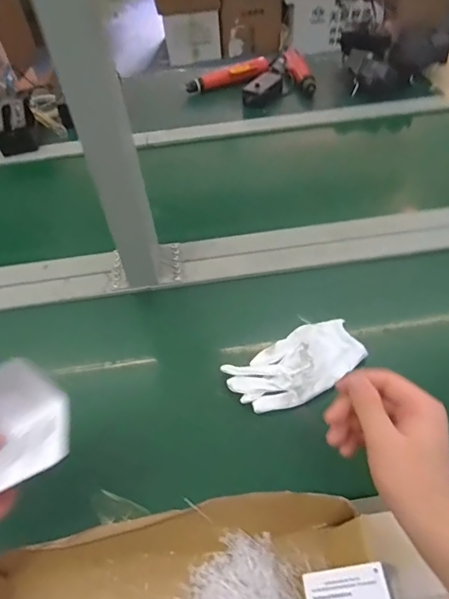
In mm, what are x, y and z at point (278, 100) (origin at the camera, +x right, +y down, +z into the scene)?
(117, -434, 913)

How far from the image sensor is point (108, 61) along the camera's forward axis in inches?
15.93

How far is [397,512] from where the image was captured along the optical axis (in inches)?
12.07

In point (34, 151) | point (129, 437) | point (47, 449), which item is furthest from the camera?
point (34, 151)

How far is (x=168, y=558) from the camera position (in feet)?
1.189

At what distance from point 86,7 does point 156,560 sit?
478 millimetres

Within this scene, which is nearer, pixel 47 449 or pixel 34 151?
pixel 47 449

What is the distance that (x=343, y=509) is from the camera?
1.101ft

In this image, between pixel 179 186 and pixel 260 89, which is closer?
pixel 179 186

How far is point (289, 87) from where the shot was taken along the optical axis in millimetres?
948

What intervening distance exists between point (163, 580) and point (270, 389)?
203 mm

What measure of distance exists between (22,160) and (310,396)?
29.97 inches

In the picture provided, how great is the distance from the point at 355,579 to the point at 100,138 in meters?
0.457

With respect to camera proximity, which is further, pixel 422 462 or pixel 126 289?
pixel 126 289

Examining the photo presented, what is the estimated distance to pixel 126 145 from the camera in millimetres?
471

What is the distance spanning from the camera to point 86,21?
363mm

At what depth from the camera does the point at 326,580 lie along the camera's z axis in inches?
12.31

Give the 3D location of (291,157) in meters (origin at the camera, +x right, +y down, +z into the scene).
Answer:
(0.195, -0.413, 1.218)

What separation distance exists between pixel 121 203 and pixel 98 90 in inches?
4.95

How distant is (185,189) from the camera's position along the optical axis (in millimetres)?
783

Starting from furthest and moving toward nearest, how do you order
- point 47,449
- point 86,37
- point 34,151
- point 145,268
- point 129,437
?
point 34,151 → point 129,437 → point 145,268 → point 86,37 → point 47,449

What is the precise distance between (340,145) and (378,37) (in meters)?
0.342

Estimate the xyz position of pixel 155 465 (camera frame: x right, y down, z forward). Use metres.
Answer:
(-0.127, 0.308, 0.776)
